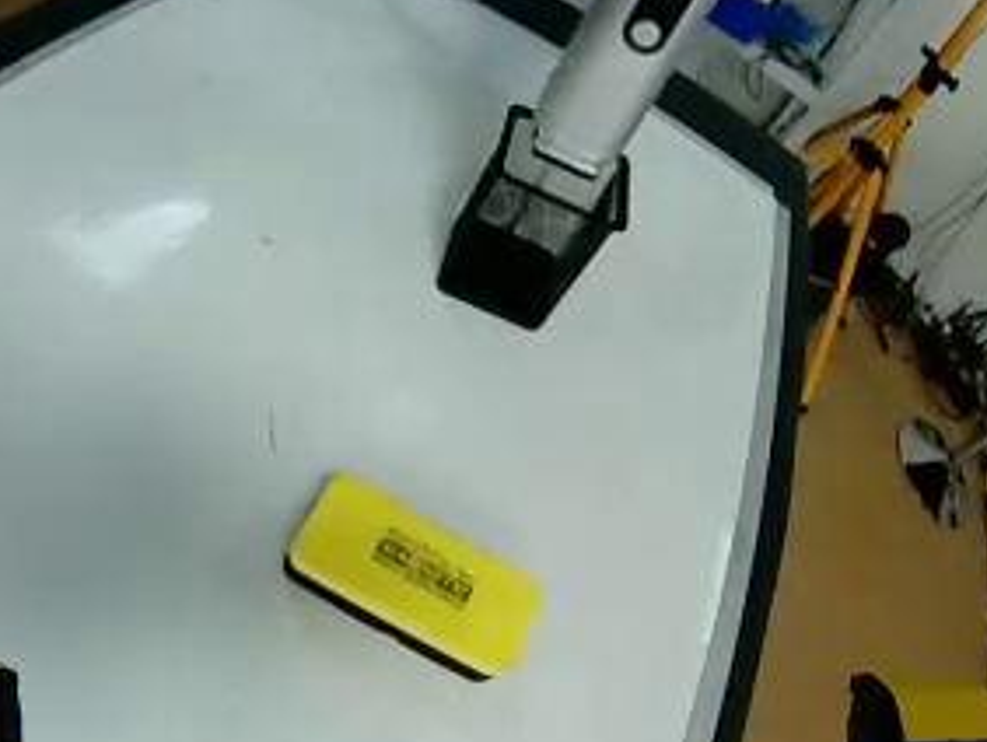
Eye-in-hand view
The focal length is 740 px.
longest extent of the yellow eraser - 10.8 cm.
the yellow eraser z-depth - 30.6 cm.
